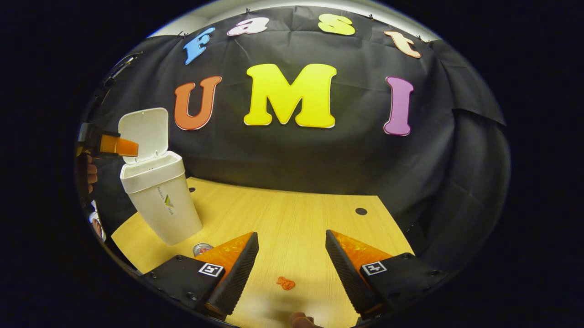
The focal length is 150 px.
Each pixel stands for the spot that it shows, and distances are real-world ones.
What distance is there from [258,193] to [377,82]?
75.7 cm

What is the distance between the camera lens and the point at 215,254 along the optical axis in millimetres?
85

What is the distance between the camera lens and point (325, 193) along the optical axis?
64.7cm

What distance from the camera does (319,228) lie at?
0.448 m

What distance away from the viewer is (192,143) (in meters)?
0.584

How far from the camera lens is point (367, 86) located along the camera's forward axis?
0.429m

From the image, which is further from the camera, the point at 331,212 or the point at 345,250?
the point at 331,212

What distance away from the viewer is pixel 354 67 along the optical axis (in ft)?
1.340

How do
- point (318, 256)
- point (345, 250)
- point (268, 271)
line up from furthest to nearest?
point (318, 256) > point (268, 271) > point (345, 250)

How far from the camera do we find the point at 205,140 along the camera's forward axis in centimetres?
57.8

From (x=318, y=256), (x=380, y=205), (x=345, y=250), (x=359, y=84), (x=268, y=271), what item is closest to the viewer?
(x=345, y=250)

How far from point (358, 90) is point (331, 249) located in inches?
22.84

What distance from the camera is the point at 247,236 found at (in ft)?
0.421

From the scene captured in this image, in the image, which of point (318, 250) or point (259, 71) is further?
point (259, 71)

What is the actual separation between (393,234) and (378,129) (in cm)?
46.4

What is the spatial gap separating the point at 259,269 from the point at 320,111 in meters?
0.613

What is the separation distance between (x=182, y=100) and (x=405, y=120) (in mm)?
1049

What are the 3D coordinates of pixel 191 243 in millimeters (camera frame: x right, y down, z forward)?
(-324, 275, 316)

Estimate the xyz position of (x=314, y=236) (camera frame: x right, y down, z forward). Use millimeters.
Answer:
(70, 249, 415)

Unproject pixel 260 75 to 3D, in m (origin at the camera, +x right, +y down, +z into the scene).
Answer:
(-0.130, -0.418, 0.458)

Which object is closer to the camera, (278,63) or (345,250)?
(345,250)

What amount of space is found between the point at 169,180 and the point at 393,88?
0.834 m

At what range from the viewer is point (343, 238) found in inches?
4.64
